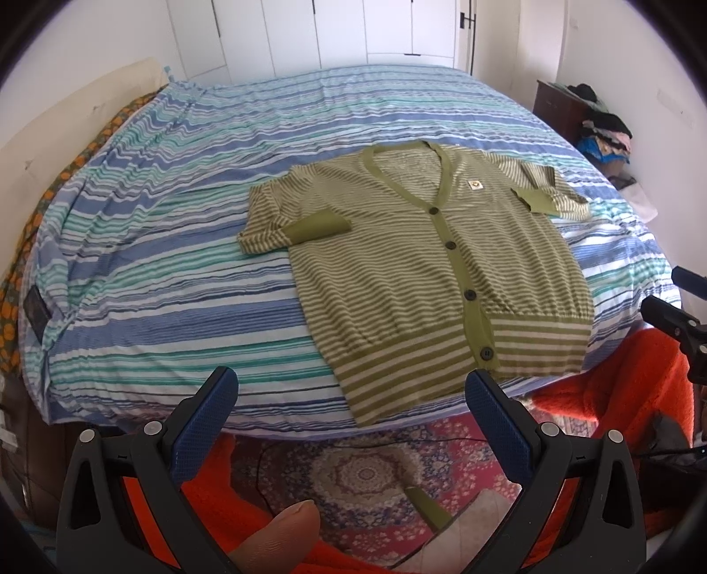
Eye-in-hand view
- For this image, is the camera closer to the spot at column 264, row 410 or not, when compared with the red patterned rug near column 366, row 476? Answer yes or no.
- Yes
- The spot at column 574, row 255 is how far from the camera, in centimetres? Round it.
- 34 centimetres
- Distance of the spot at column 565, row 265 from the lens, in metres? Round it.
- 0.32 metres
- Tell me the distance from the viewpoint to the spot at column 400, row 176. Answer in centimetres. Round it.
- 48 centimetres
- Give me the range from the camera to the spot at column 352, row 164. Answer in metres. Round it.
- 0.53 metres
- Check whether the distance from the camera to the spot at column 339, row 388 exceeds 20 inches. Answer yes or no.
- No
